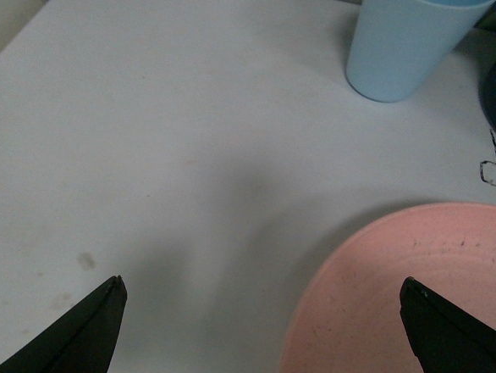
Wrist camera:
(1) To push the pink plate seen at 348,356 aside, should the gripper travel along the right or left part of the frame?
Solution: right
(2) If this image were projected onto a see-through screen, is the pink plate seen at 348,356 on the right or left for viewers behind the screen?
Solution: left
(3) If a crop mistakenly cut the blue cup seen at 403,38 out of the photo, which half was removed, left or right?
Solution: right
